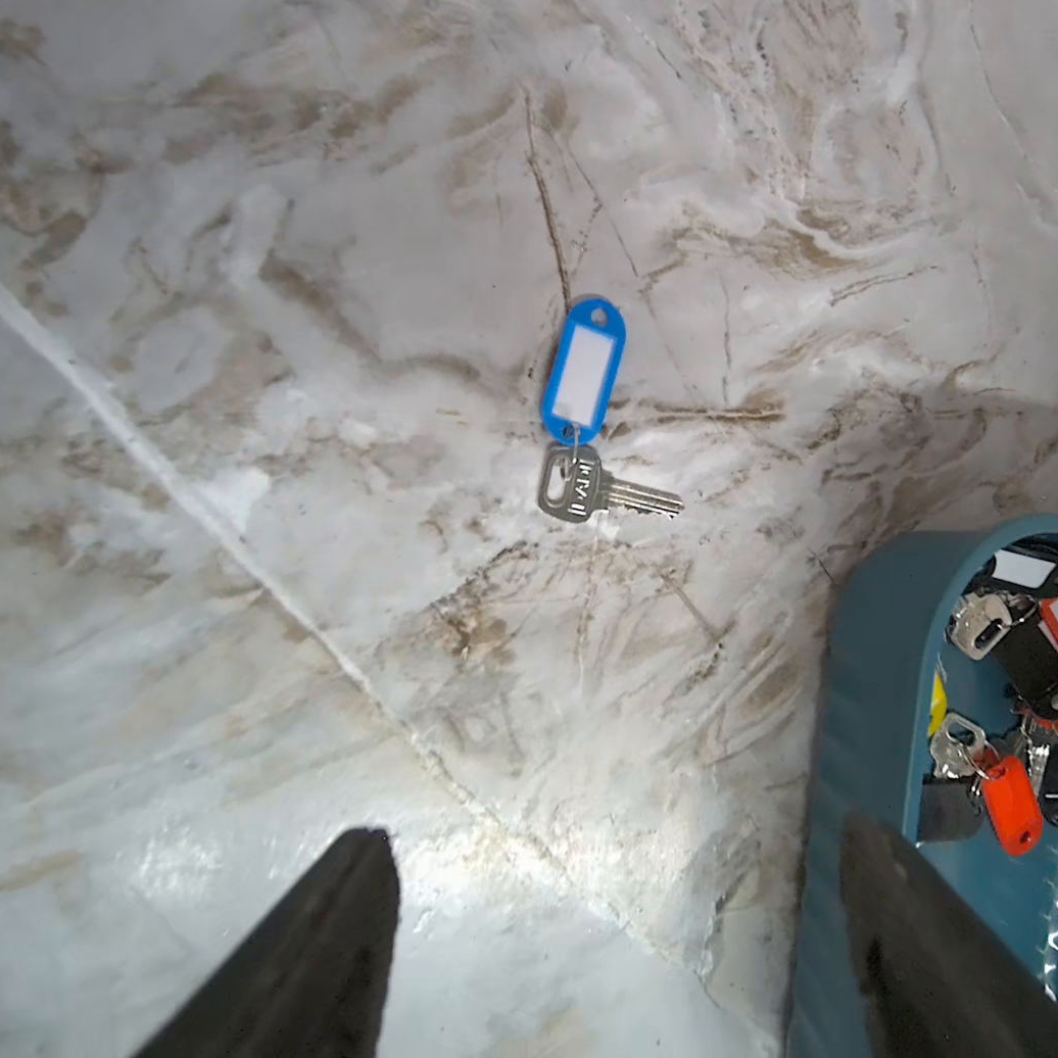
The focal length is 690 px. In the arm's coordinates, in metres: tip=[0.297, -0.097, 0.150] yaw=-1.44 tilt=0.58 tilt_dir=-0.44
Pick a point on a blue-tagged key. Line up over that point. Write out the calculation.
Blue-tagged key: pixel (594, 328)
Where the gripper would land: (481, 639)
Error right in the image ≈ 0.037 m
Error up in the image ≈ 0.096 m
Image right, in the arm's axes = (cos(yaw), sin(yaw)) = (cos(-1.44), sin(-1.44)) = (0.130, -0.991)
Image up, in the arm's axes = (-sin(yaw), cos(yaw)) = (0.991, 0.130)
Move = error right × image right + error up × image up = 0.037 × (0.130, -0.991) + 0.096 × (0.991, 0.130) = (0.100, -0.024) m
New position = tip + move = (0.297, -0.097) + (0.100, -0.024) = (0.397, -0.121) m
Length of the move = √(0.100² + (-0.024)²) = 0.103 m
Lined up to begin with (within 0.02 m)? 0.103 ≥ 0.02, so no
